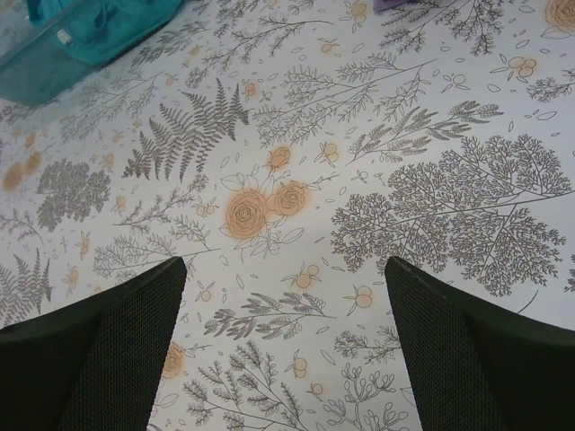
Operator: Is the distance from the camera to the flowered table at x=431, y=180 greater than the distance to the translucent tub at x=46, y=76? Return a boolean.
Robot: false
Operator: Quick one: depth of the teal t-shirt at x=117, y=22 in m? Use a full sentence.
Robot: The z-distance from the camera to the teal t-shirt at x=117, y=22 is 0.394 m.
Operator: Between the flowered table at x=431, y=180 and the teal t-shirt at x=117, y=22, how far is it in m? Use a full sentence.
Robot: The teal t-shirt at x=117, y=22 and the flowered table at x=431, y=180 are 0.381 m apart.
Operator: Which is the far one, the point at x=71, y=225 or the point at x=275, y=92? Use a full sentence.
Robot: Out of the point at x=71, y=225 and the point at x=275, y=92, the one further from the camera is the point at x=71, y=225.
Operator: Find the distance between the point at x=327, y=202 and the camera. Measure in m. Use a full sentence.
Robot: From the viewpoint of this photo, the point at x=327, y=202 is 0.275 m away.
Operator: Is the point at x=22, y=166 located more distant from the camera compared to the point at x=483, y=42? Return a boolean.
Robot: true
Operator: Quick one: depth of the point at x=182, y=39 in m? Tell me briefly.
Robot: The depth at the point at x=182, y=39 is 0.387 m.
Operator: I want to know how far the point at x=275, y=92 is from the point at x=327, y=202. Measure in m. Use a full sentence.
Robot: The Euclidean distance from the point at x=275, y=92 to the point at x=327, y=202 measures 0.119 m.
